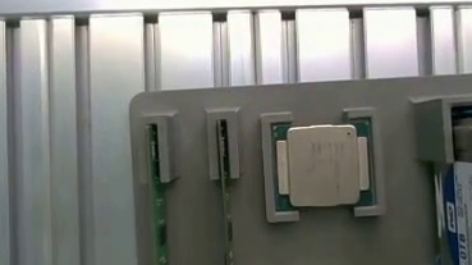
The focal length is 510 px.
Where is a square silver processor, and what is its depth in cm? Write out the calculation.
Location: (324, 152)
Opposite edges: (321, 125), (325, 205)
Span in pixels = sqrt((325 - 321)^2 + (205 - 125)^2) = 80 px
Real span ≈ 4.2 cm
Depth = focal length * real span / span in pixels = 510 * 4.2 / 80 = 26.8 cm
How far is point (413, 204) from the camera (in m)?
0.284
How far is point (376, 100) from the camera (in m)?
0.286
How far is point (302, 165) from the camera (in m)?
0.269
